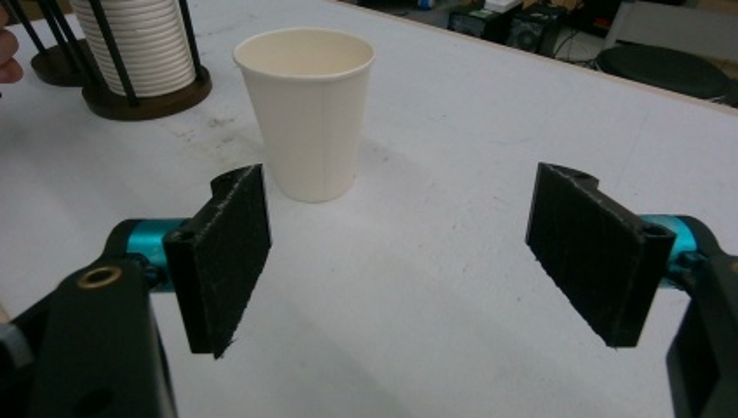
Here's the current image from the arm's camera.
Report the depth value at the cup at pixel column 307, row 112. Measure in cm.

The camera is 20.0 cm from the cup at pixel column 307, row 112.

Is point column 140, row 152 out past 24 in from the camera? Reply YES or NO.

NO.

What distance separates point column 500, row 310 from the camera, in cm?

I'd estimate 19.5 cm.

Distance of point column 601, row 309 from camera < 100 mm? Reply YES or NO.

YES.

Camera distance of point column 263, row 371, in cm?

16.8 cm from the camera.

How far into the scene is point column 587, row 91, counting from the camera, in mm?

Estimated at 386 mm.

